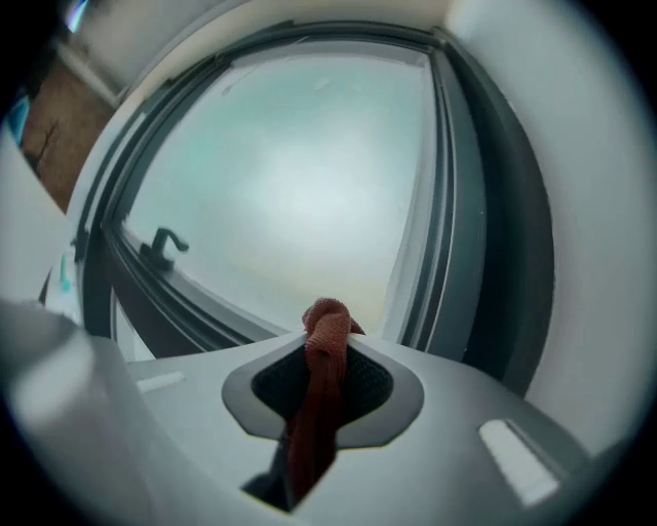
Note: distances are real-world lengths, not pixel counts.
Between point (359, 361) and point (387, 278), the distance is 120 millimetres.
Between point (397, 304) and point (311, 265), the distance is 113 millimetres.
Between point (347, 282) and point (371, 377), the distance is 120 millimetres.
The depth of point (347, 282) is 182 millimetres.
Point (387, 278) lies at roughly 177 millimetres from the camera.
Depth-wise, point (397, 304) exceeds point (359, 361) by 91 millimetres.
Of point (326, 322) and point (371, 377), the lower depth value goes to point (371, 377).
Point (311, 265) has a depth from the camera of 189 millimetres.
